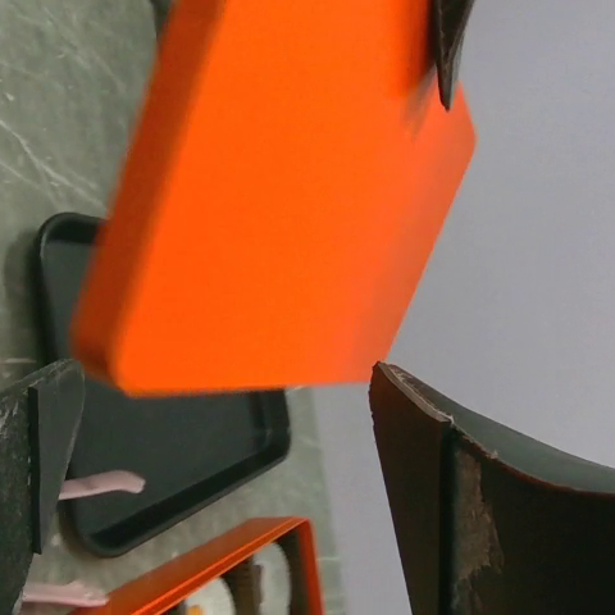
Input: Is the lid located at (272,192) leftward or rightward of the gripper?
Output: Right, no doubt.
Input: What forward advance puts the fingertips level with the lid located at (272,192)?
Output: 7.7 centimeters.
